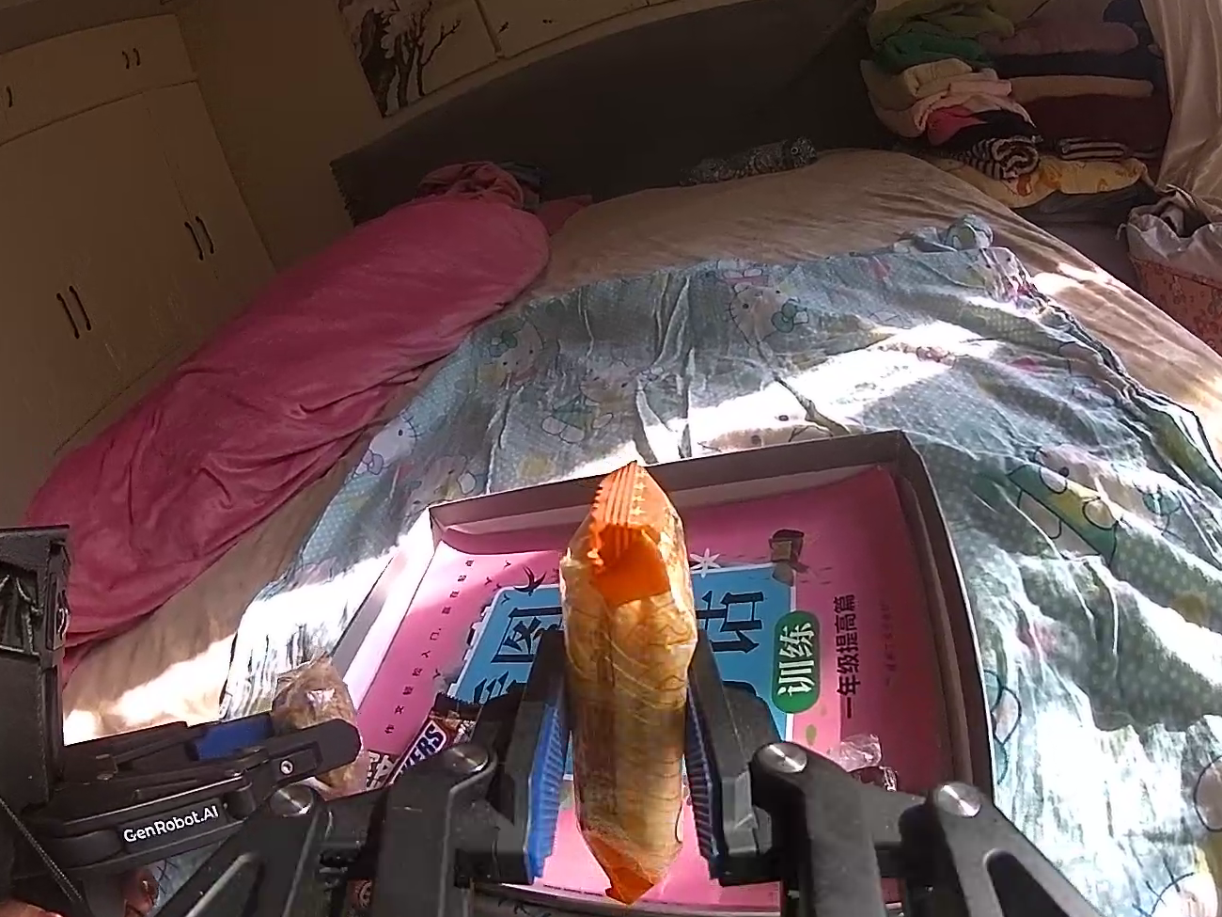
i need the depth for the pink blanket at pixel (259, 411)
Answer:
59.2 centimeters
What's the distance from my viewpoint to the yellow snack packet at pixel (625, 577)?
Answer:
9.7 centimeters
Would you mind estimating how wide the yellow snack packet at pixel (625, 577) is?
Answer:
2.1 centimeters
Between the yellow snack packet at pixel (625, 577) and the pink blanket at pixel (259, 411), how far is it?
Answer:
67.5 centimeters
